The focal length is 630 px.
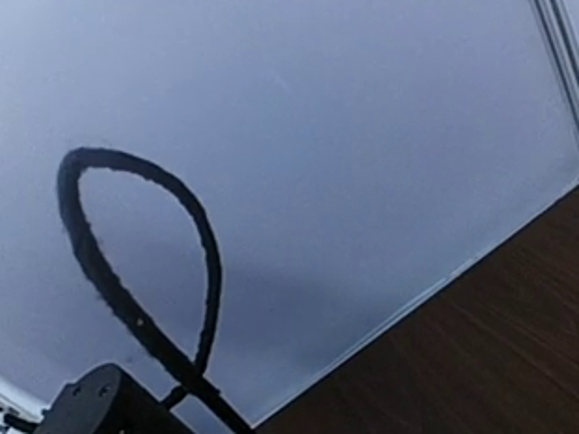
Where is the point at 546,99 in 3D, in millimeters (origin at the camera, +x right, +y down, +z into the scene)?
(345, -166, 804)

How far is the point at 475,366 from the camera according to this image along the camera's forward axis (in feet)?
2.096

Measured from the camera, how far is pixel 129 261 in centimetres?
69.5

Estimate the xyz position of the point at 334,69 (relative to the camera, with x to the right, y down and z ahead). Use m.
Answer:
(0.047, -0.166, 0.701)

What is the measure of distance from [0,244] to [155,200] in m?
0.179

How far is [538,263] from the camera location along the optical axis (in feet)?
2.332

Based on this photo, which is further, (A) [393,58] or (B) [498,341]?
(A) [393,58]

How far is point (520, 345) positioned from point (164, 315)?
40.4 centimetres

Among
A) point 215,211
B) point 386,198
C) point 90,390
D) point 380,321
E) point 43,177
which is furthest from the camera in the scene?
point 380,321

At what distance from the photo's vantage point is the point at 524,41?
2.507 ft

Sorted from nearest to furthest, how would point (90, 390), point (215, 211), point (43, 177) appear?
point (90, 390) → point (43, 177) → point (215, 211)

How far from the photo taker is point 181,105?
662 mm

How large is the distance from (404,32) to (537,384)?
0.422m

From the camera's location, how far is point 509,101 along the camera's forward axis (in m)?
0.785

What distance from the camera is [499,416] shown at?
0.571m

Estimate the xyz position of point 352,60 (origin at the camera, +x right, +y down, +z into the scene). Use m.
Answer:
(0.068, -0.178, 0.705)

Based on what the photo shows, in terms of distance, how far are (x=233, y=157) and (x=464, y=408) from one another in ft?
1.195

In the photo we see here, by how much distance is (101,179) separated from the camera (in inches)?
25.96

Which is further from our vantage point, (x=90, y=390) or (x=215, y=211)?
(x=215, y=211)

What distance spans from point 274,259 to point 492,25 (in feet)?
1.304

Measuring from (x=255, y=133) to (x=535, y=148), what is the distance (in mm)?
394

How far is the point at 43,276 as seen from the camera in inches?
26.29

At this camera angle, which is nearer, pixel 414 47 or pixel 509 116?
pixel 414 47
